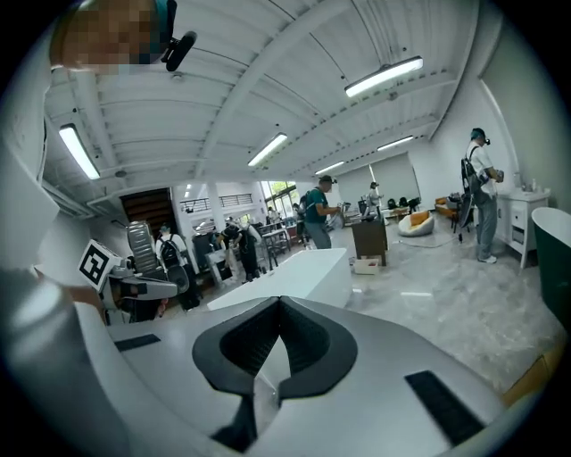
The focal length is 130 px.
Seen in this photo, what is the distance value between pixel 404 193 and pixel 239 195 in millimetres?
6365

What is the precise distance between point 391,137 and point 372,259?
3.731m

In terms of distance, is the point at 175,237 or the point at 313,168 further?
the point at 313,168

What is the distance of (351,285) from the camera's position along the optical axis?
1549 mm

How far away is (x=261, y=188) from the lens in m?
5.060

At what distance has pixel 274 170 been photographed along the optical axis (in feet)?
14.517

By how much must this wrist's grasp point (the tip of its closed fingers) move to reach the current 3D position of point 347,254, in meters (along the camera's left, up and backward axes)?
(-0.810, -0.268, -1.445)

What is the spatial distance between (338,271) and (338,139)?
368.2cm

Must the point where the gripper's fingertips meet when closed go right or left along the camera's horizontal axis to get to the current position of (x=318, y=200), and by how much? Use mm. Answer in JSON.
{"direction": "right", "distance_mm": 568}

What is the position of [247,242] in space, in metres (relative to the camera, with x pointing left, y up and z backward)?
(0.703, -0.273, -2.659)

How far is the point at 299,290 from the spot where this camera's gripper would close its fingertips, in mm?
979

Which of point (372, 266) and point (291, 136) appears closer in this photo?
point (372, 266)

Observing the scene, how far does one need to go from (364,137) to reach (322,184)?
9.575 ft

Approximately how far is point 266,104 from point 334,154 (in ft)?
10.435

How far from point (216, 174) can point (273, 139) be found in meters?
2.018

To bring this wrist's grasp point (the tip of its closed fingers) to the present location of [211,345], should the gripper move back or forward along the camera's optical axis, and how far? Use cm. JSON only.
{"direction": "back", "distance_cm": 5.7}

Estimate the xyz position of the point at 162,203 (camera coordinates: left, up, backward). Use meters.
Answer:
(3.291, 0.711, -2.957)

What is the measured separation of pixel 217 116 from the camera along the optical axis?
5.174ft

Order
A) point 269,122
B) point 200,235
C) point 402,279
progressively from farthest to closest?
point 200,235 > point 269,122 > point 402,279

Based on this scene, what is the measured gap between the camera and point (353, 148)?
359.9cm

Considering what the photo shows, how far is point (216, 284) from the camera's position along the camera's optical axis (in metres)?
2.843

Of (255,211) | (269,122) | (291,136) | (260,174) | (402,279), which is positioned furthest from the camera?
(255,211)

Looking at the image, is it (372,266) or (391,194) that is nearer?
(372,266)

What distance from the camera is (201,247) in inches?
123.19

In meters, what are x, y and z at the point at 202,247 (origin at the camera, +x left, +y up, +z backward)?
(2.051, -0.482, -3.132)

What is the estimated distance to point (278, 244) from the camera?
455.0cm

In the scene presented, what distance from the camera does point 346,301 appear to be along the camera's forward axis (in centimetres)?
139.9
